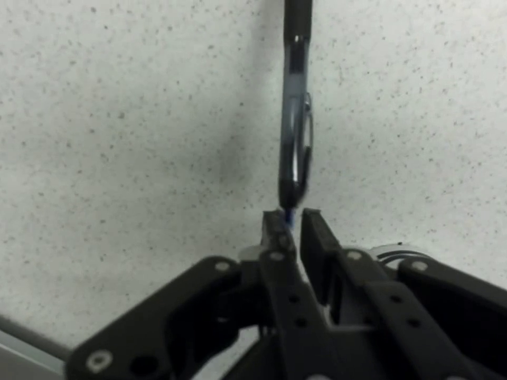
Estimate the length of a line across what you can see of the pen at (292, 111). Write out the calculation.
Real size: about 1.3 cm
Edges: (281, 111), (310, 112)
Size in pixels = sqrt((310 - 281)^2 + (112 - 111)^2) = 29 px
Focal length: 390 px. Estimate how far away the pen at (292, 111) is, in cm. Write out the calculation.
Distance = focal length * real size / size in pixels = 390 * 1.3 / 29 = 17.5 cm
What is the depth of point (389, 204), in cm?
22.9
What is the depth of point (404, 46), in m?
0.19
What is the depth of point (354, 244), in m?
0.24
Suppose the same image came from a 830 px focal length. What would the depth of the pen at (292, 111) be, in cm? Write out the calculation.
Distance = focal length * real size / size in pixels = 830 * 1.3 / 29 = 37.2 cm
